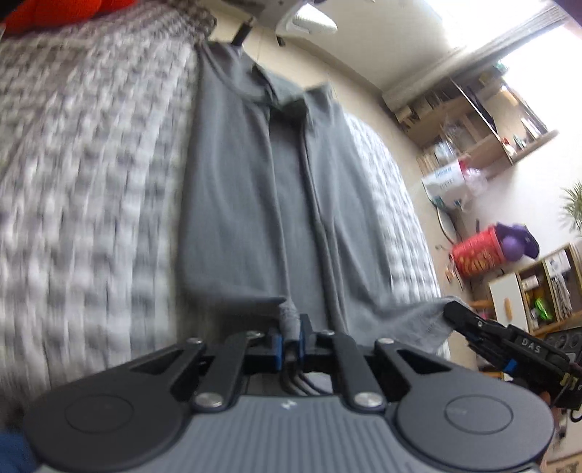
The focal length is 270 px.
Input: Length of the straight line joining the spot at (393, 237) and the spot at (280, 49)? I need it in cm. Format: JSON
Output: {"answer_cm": 186.7}
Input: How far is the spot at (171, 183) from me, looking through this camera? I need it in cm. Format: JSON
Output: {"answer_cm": 22.6}
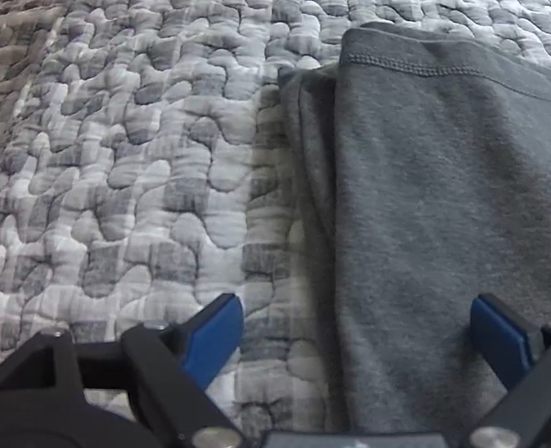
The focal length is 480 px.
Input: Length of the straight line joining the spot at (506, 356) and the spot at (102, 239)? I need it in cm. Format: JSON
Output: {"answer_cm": 15.8}
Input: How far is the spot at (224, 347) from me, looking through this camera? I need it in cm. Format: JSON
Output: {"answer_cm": 13.1}
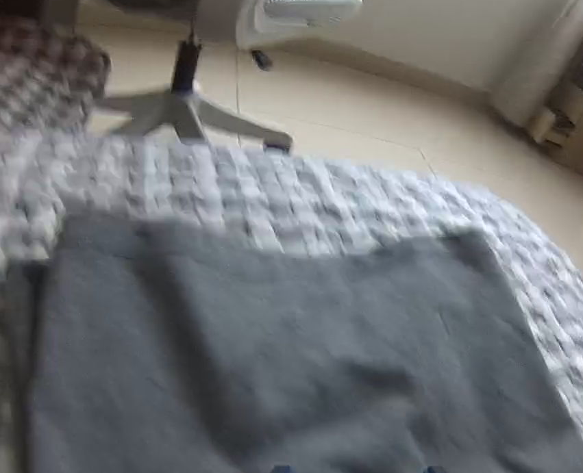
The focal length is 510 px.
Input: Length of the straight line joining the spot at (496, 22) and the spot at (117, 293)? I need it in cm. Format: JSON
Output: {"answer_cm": 240.4}
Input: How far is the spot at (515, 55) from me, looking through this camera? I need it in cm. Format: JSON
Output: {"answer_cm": 223.6}
